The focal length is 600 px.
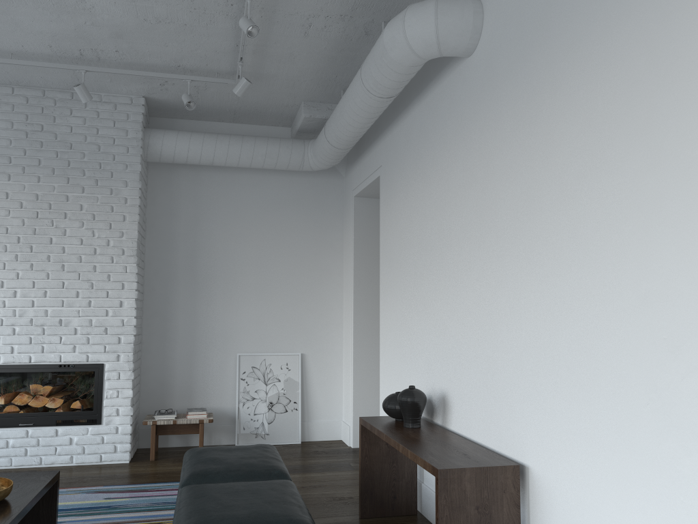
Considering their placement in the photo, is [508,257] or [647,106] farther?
[508,257]

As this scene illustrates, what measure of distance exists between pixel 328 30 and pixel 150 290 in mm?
3102

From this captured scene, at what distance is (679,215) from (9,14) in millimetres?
4170

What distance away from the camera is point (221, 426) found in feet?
19.4

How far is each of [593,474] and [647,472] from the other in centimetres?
29

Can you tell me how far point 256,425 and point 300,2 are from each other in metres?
3.90

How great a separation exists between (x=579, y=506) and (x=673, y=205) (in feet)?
3.86

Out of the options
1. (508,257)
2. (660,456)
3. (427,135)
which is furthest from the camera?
(427,135)

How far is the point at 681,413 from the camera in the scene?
70.9 inches

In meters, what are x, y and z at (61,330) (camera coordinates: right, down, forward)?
(-2.43, 0.58, 5.12)

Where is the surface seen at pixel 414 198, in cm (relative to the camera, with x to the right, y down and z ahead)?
(45, -44, 421)

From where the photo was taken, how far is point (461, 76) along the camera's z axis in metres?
3.47

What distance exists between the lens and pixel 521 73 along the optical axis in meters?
2.78

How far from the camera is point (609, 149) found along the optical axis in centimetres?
216

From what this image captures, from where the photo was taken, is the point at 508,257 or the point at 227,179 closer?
the point at 508,257

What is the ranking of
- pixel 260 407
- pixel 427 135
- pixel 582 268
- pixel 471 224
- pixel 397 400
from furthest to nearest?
pixel 260 407 > pixel 427 135 > pixel 397 400 > pixel 471 224 > pixel 582 268

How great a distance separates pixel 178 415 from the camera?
561 cm

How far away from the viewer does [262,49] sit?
449 cm

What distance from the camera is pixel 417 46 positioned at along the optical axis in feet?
10.8

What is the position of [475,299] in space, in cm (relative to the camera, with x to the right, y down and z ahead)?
(67, 20, 321)

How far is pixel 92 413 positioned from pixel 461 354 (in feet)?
11.2

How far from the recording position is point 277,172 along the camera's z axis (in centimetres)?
627

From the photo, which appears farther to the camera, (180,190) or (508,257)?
(180,190)
